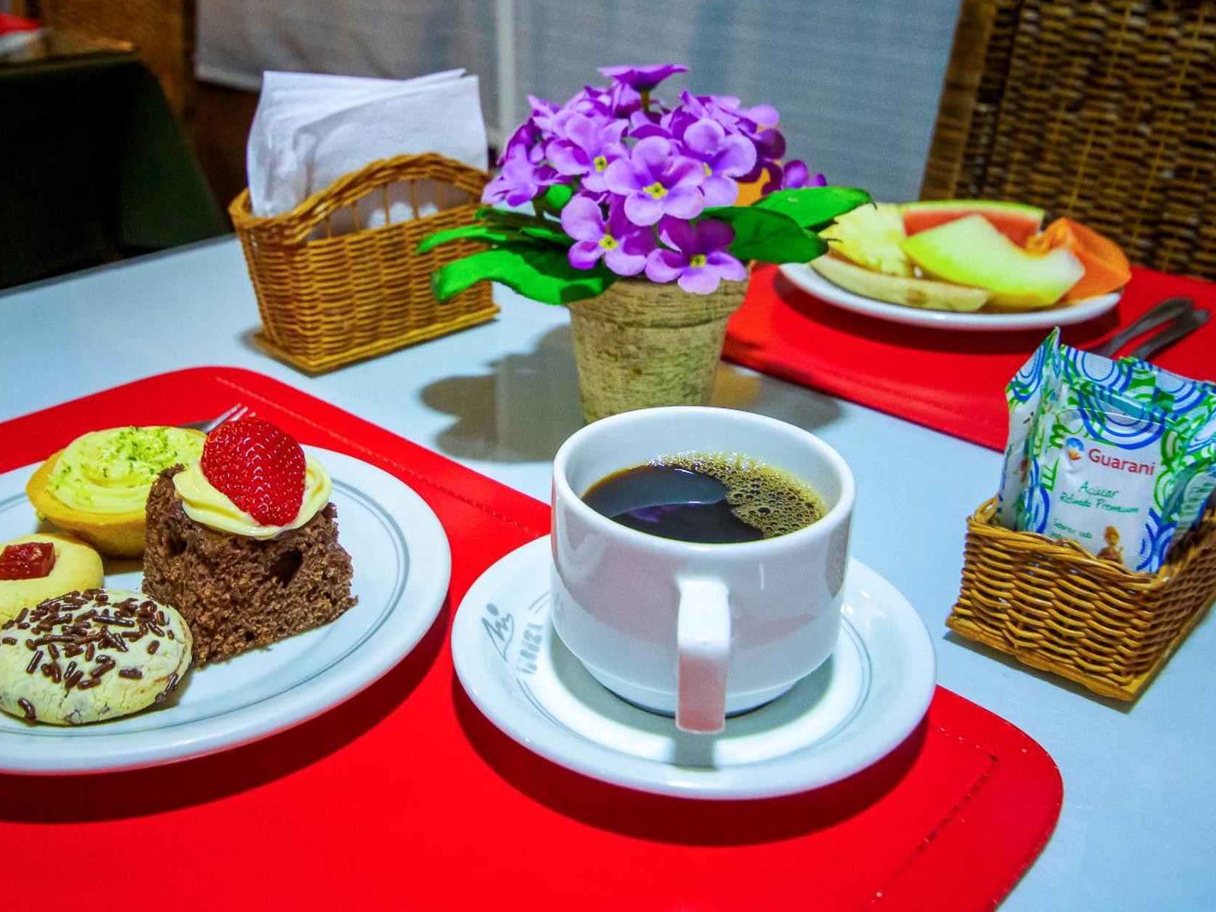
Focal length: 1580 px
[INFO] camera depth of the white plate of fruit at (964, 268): 82 cm
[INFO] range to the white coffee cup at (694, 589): 46 cm
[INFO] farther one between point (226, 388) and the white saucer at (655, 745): Point (226, 388)
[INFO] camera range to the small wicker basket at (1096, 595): 53 cm
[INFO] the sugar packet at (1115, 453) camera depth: 53 cm
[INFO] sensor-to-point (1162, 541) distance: 53 cm
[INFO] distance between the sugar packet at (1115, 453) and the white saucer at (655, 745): 19 cm
